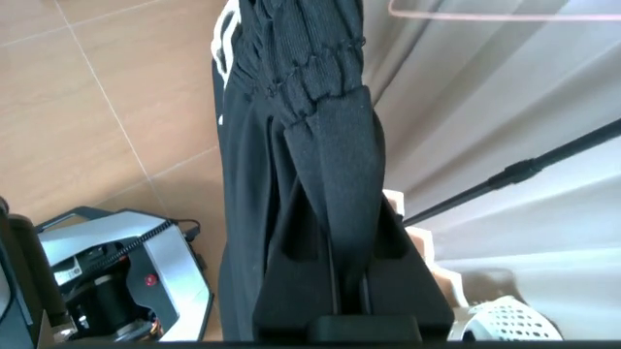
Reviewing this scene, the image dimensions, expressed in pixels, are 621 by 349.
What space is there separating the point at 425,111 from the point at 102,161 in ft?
3.784

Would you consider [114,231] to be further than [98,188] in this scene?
No

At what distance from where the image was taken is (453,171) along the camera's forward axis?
0.964m

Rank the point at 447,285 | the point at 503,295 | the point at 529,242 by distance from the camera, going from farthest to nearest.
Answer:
the point at 447,285, the point at 503,295, the point at 529,242

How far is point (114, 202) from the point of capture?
1114 millimetres

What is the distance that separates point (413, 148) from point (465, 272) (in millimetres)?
552

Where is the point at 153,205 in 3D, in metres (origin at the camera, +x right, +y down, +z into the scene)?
(-0.577, 0.111, 1.151)

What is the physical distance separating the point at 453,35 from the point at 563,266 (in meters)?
0.629

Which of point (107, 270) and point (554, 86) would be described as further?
point (107, 270)

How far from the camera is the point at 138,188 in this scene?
115.3cm

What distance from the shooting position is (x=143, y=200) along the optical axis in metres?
1.145

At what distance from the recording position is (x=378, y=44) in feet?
3.247

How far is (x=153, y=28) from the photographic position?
143.1 cm

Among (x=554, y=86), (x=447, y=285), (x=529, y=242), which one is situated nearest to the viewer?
(x=554, y=86)

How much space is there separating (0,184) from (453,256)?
1602 mm

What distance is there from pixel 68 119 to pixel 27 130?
0.429 feet

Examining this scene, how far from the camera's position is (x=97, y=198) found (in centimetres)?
110.2

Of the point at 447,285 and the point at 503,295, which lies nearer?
the point at 503,295

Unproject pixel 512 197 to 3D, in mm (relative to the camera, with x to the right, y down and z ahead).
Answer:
(544, 59, 826)

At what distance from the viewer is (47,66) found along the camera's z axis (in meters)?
1.215

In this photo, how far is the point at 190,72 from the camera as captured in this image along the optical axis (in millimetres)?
1392

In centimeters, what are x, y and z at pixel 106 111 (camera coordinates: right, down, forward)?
(-80.1, -25.0, 121.6)

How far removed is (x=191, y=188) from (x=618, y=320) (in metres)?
1.300
